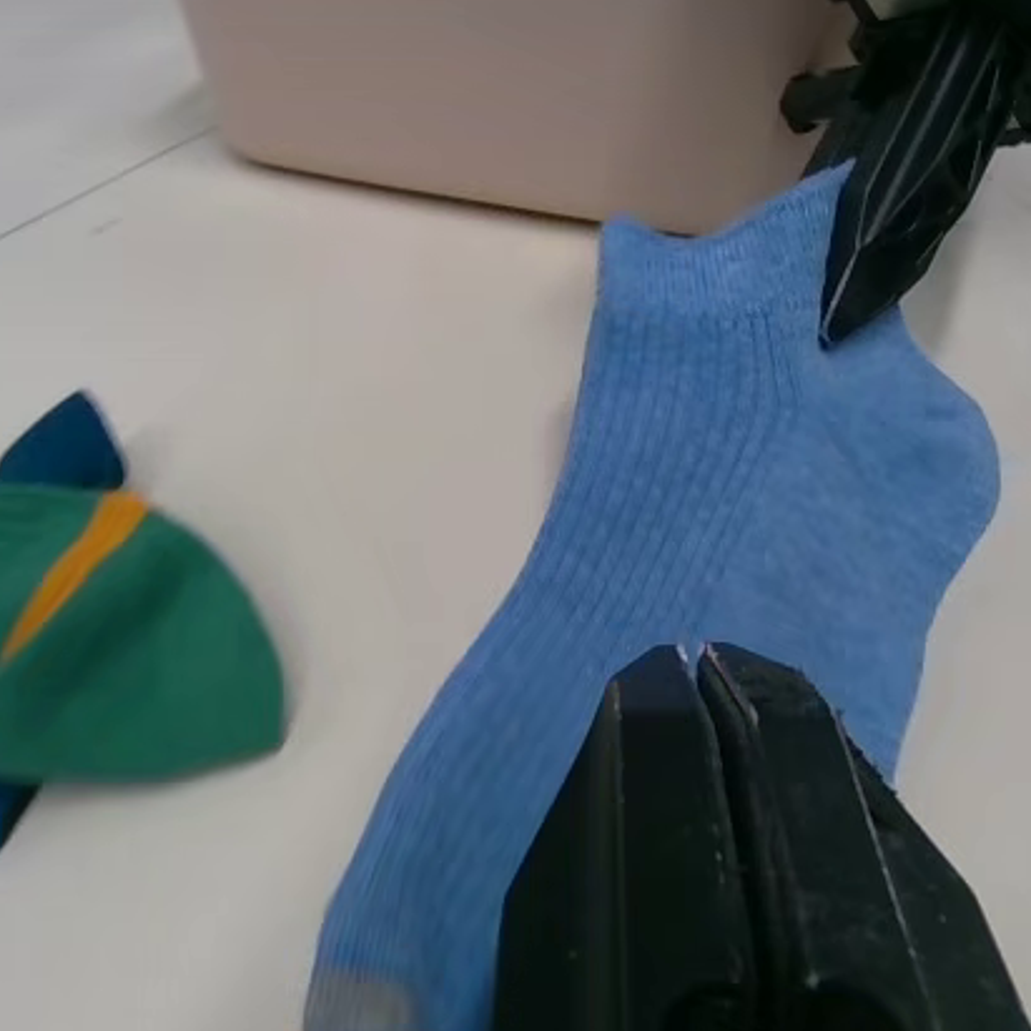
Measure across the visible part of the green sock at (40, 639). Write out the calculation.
True span ≈ 4.9 cm
Opposite edges: (33, 775), (48, 487)
Span in pixels = √((48 - 33)² + (775 - 487)²) = 288 px
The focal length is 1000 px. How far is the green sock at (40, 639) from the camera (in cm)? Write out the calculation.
Depth = focal length · true span / span in pixels = 1000 · 4.9 / 288 = 17.0 cm
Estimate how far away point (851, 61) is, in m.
0.271
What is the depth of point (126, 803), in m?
0.169
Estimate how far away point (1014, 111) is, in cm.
22.2
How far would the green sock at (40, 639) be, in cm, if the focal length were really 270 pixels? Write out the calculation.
Depth = focal length · true span / span in pixels = 270 · 4.9 / 288 = 4.6 cm
